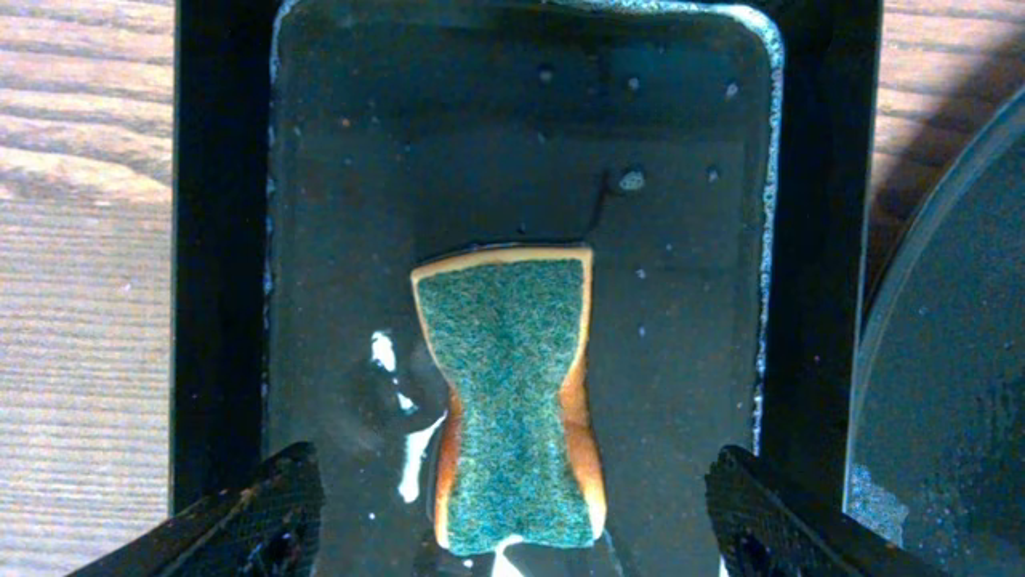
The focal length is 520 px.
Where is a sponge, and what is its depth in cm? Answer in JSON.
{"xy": [503, 297], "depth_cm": 14.9}
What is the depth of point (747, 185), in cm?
17.8
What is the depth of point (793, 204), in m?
0.172
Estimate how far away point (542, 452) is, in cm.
15.3
